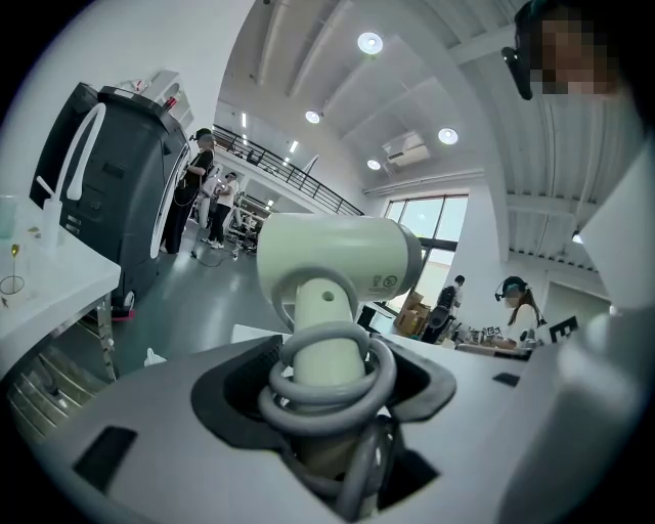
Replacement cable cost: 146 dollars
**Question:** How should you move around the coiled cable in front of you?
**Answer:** Move slowly and avoid snagging or pulling it.

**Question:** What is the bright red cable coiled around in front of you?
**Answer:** The cable is grey, not red; it's coiled around a pale post.

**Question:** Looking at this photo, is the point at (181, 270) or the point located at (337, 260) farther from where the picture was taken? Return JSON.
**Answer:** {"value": "point at (181, 270)"}

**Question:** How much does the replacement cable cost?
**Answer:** 146 dollars

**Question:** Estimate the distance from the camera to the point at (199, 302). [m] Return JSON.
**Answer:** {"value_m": 0.99}

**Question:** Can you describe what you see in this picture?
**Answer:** A fisheye view of a bright, high-ceilinged workspace shows a pale cylindrical device with a thick grey cable coiled around its post, with several people, tables and equipment in the background.

